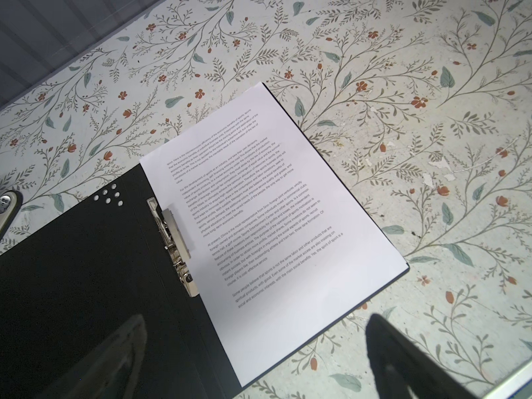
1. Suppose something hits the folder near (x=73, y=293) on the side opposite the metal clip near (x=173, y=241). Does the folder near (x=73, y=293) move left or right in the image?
right
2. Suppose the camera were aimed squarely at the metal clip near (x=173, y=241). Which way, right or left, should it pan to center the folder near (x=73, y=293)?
left
